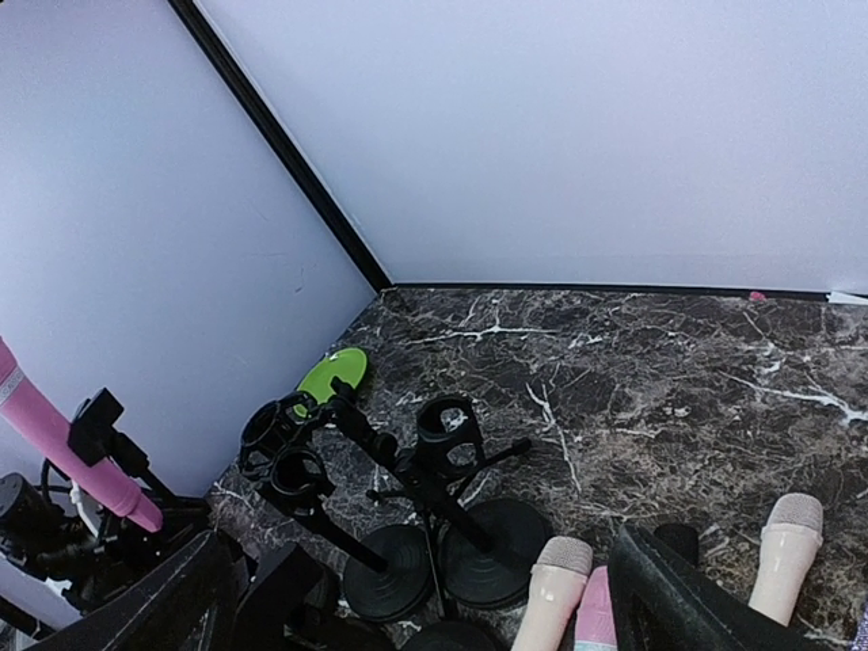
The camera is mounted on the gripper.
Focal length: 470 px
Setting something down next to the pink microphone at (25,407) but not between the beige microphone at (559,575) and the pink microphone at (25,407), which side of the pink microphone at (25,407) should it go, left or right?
Left
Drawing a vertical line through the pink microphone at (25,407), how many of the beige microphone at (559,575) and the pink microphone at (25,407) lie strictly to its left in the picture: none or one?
None
